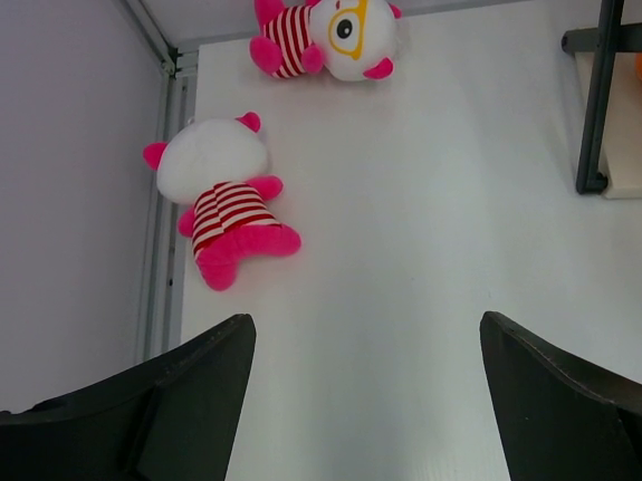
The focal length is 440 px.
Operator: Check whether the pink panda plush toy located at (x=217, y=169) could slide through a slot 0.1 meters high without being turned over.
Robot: yes
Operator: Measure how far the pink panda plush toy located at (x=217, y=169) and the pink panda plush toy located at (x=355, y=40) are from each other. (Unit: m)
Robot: ~0.229 meters
